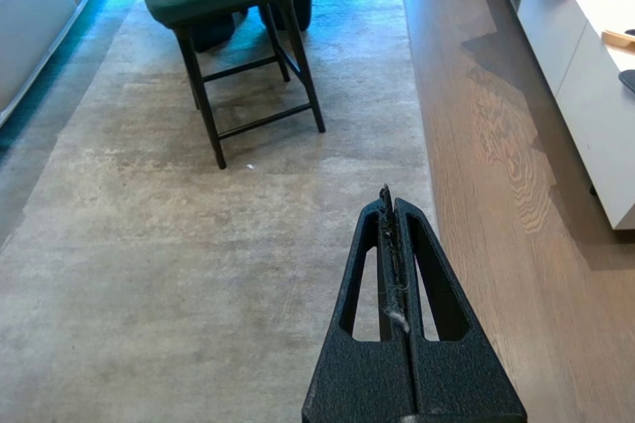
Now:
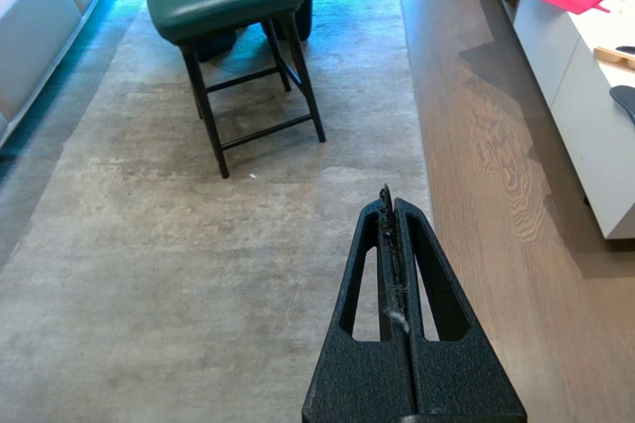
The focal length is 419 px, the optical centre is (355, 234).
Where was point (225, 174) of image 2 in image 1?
[223, 165]
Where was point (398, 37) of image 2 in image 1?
[399, 27]
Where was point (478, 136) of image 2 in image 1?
[481, 126]
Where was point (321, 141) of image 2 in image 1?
[320, 131]
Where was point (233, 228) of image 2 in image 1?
[229, 219]
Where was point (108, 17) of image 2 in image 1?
[104, 8]
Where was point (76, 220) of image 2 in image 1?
[69, 211]
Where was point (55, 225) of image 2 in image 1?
[48, 217]
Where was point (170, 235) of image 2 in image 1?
[165, 227]
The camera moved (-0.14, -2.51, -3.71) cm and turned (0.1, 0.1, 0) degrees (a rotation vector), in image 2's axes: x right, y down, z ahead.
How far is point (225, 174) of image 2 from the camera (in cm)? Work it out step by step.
Same point in image 1: (223, 165)
Lens distortion: small
Corrected for the turn = (223, 165) rotated by (-0.1, -0.1, 0) degrees = (222, 166)
Parallax in y = 166 - 174 = -8 px, too small to triangulate
Depth by eye ~ 155.5 cm
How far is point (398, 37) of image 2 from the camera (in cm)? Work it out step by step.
Same point in image 1: (399, 27)
Lens distortion: small
Corrected for the turn = (399, 27) rotated by (-0.1, -0.1, 0) degrees = (398, 28)
Parallax in y = 28 - 37 = -9 px, too small to triangulate
Depth by eye ~ 204.2 cm
